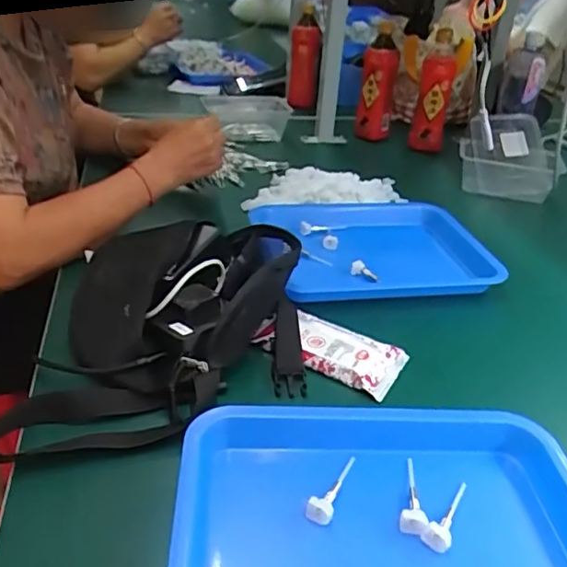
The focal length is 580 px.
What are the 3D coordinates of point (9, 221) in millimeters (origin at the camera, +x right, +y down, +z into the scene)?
(-292, -66, 621)

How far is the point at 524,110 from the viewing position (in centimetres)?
109.9

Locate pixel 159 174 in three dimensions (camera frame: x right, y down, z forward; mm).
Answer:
(-163, -144, 766)

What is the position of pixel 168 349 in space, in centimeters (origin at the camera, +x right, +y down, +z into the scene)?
(-10.1, 5.8, 51.4)

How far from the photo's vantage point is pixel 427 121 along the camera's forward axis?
3.678 feet

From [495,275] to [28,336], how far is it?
23.29 inches

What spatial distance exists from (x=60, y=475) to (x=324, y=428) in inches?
7.80

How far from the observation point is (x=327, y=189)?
87.5 centimetres

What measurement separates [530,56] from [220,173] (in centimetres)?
63.9

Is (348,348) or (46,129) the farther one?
(46,129)

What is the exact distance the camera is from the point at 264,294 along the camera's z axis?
1.744 ft

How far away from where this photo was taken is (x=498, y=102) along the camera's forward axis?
3.900 ft

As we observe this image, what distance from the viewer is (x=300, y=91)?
4.274 ft

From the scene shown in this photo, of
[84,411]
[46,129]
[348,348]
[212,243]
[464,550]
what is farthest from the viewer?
[46,129]

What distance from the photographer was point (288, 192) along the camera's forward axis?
0.852 metres

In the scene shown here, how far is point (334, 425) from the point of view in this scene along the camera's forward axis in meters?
0.457

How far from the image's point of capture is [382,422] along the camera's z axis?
45.9cm

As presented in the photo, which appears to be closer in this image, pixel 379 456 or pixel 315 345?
pixel 379 456

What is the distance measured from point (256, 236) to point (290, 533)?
36.2cm

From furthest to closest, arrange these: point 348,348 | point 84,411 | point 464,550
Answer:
1. point 348,348
2. point 84,411
3. point 464,550

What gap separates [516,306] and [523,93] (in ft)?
1.829

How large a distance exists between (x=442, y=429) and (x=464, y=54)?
3.239ft

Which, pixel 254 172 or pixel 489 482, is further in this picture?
pixel 254 172
